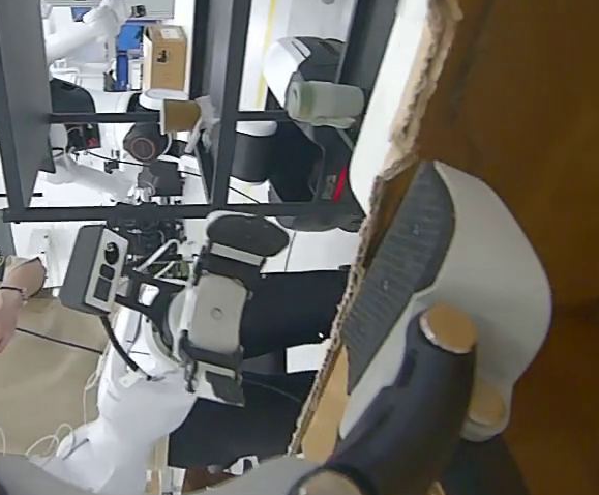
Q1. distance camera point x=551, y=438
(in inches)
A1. 11.3 in

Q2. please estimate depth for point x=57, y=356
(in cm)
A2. 85.6 cm

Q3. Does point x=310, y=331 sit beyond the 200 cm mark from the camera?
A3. no

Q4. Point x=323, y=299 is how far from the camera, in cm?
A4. 102.7 cm

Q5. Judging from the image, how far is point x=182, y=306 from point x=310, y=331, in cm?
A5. 62.1 cm

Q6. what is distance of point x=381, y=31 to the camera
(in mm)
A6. 970 mm

